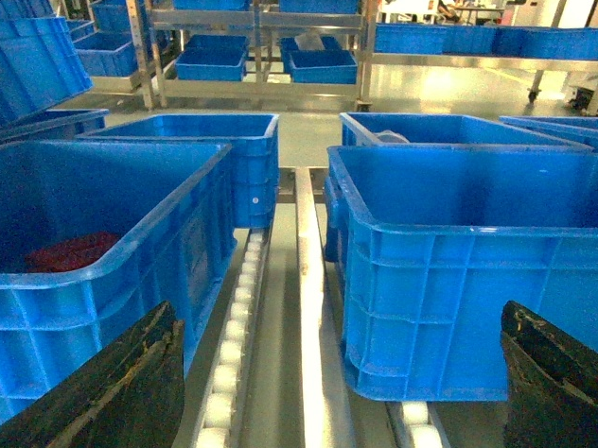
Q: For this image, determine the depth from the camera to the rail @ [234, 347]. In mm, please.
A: 408 millimeters
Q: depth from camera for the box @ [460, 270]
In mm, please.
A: 276 millimeters
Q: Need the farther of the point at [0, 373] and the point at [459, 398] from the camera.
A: the point at [459, 398]
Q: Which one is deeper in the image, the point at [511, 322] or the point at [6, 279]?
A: the point at [6, 279]
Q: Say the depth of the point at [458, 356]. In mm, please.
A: 309 millimeters
